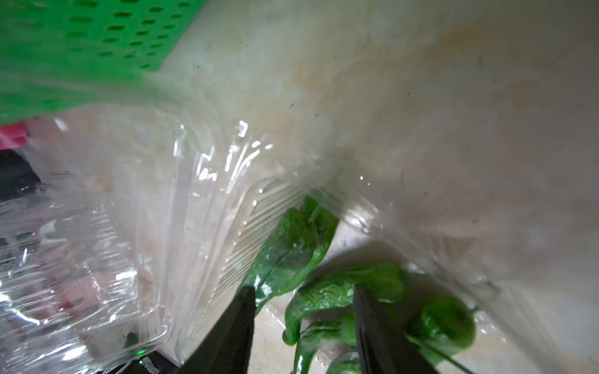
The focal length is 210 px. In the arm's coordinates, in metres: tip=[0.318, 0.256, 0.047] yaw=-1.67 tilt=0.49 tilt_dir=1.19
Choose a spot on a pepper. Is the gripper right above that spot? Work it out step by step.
Pepper: at (327, 292)
Where the gripper would land: (331, 253)
Offset right in the image ≈ 0.004 m
Offset up in the image ≈ -0.013 m
Image right, in the arm's axes = (cos(yaw), sin(yaw)) = (cos(-1.67), sin(-1.67)) = (-0.099, -0.995)
Image up, in the arm's axes = (-sin(yaw), cos(yaw)) = (0.995, -0.099)
Move = offset right * image right + offset up * image up = 0.004 * (-0.099, -0.995) + (-0.013) * (0.995, -0.099) = (-0.013, -0.003) m
Goal = tip + move = (0.318, 0.256) + (-0.013, -0.003) = (0.305, 0.253) m
Distance to move = sqrt((-0.013)^2 + (-0.003)^2) = 0.013 m
Lined up (within 0.02 m)? 0.013 < 0.02, so yes
